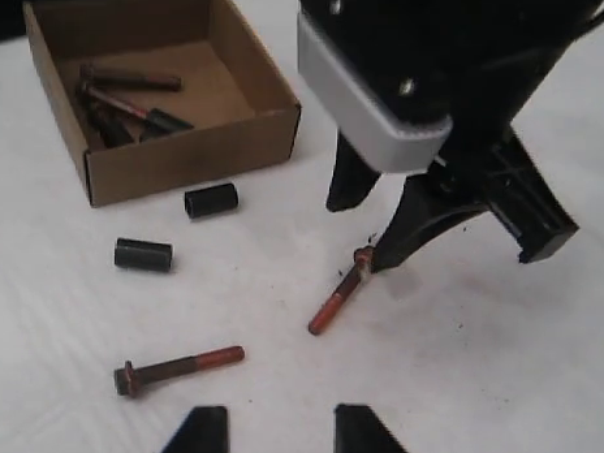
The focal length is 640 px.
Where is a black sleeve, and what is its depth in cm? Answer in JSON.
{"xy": [145, 254], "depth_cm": 39.5}
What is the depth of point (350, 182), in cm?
29.9
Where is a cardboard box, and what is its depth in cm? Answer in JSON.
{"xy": [189, 155], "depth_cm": 42.6}
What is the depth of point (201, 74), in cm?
51.6
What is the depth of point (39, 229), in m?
0.412
